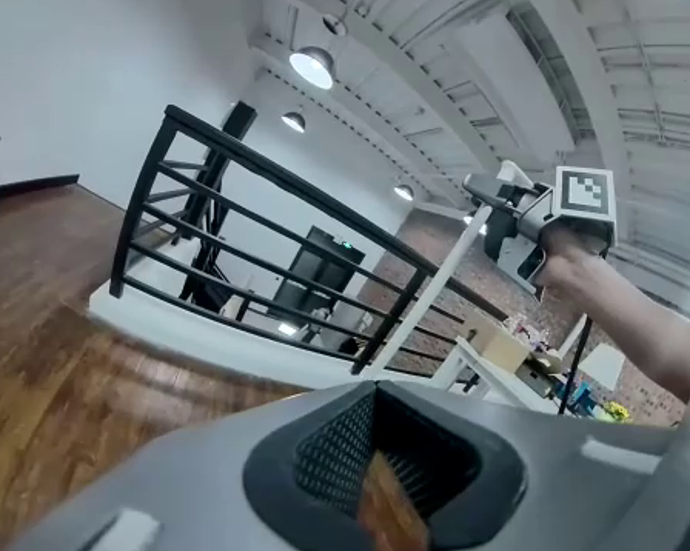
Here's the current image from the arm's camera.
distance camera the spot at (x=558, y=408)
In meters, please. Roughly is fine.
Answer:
0.7
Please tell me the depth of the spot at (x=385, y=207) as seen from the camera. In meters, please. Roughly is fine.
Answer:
6.4
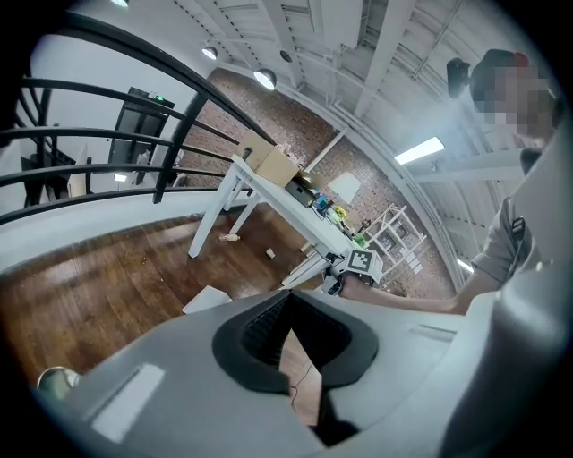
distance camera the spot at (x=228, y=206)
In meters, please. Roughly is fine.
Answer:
1.5
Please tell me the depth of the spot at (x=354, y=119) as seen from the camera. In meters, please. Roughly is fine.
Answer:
2.3
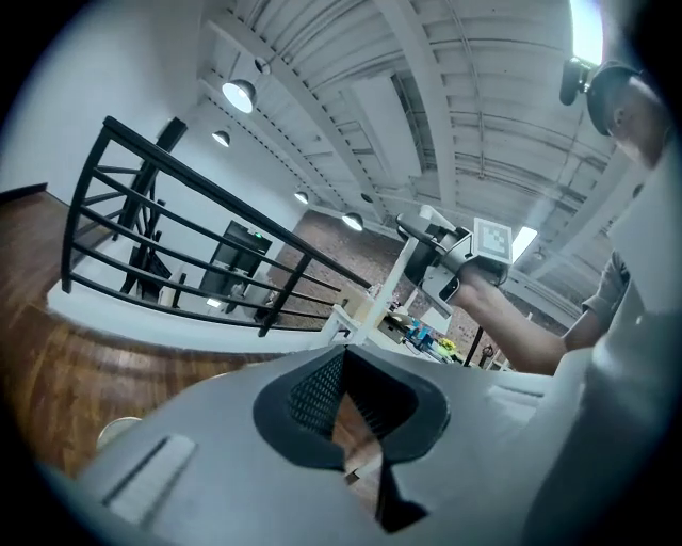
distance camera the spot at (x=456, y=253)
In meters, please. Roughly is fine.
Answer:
0.2
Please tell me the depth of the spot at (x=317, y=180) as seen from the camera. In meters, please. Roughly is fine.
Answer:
4.5
